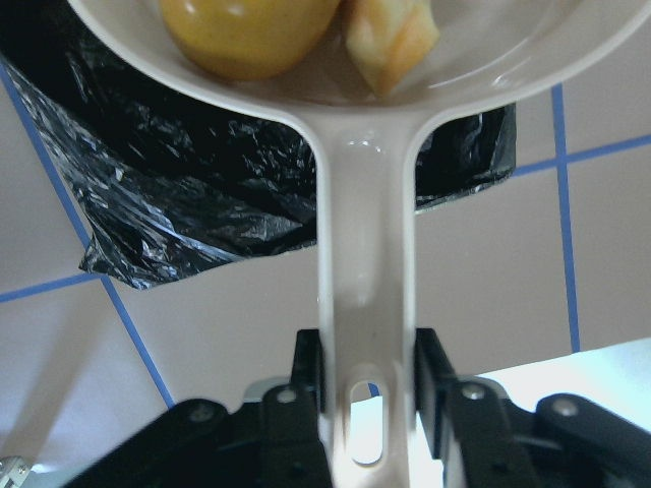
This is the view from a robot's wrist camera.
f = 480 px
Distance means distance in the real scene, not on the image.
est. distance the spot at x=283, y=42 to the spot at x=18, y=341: 498 millimetres
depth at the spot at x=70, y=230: 464 millimetres
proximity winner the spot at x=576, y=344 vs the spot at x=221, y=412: The spot at x=221, y=412
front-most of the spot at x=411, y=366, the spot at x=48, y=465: The spot at x=411, y=366
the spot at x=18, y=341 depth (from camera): 511 millimetres
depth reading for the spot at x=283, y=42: 176 millimetres
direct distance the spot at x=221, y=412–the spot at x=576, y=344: 528 millimetres
